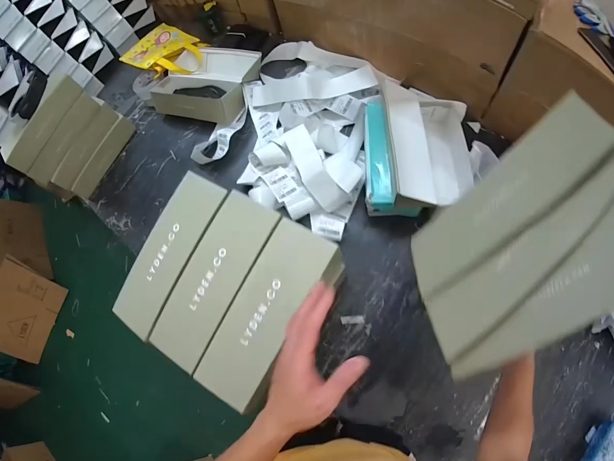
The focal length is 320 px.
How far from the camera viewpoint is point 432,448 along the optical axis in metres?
0.621

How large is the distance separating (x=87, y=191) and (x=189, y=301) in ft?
2.739

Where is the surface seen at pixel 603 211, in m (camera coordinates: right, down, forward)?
(0.265, -0.025, 0.196)

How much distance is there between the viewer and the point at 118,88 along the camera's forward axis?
48.20 inches

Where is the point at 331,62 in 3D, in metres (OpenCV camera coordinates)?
(0.072, -0.527, 0.906)

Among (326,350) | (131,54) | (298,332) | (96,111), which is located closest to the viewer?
(298,332)

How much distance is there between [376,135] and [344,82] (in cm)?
20.9

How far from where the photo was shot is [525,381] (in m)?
0.371

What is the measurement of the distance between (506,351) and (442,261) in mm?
134

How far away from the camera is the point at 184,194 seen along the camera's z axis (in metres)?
0.562

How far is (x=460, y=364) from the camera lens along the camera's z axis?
0.312 m

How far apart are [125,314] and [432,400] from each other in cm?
71.0

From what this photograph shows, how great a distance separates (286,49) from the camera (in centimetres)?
96.7

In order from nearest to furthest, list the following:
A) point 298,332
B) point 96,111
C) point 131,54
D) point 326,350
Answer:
point 298,332 < point 326,350 < point 96,111 < point 131,54

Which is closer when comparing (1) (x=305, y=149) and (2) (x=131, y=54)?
(1) (x=305, y=149)

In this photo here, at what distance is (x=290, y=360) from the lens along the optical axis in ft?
1.091

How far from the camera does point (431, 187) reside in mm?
693

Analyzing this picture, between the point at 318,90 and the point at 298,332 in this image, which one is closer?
the point at 298,332

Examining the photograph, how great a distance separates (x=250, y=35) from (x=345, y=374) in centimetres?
120.0

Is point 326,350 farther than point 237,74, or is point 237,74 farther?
point 237,74

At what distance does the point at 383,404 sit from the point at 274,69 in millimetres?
1085

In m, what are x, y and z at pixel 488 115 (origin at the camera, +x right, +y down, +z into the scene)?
(0.526, -0.350, 0.796)

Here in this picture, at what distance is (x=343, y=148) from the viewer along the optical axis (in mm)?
838
